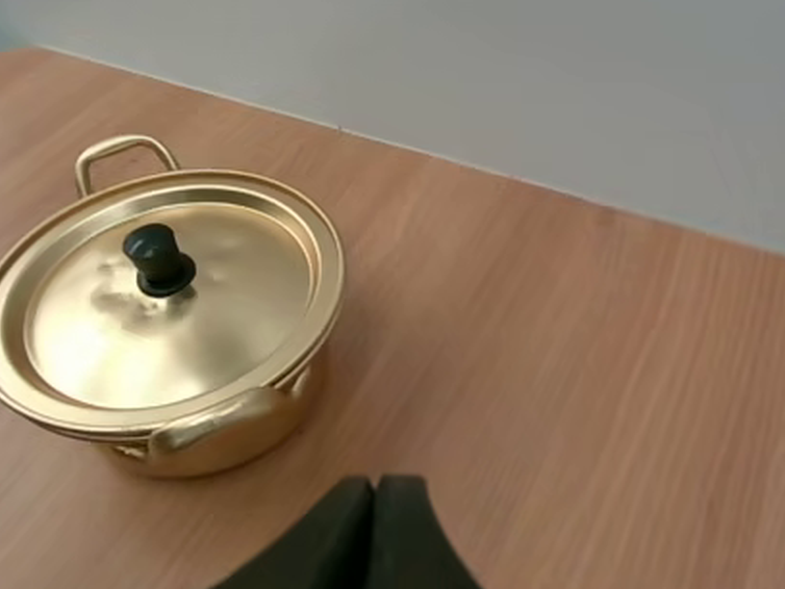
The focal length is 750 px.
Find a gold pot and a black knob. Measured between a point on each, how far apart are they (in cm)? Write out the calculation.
Gold pot: pixel (154, 326), depth ≈ 33.3 cm
Black knob: pixel (166, 270), depth ≈ 33.7 cm
Offset in the image plane ≈ 2.5 cm
Depth offset = 33.7 - 33.3 = 0.4 cm
Total distance = √(offset in the image plane² + depth offset²) = √(2.5² + 0.4²) = 2.5 cm
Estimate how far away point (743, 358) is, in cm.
40.8
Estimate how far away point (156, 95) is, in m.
0.593
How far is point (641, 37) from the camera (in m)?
0.401
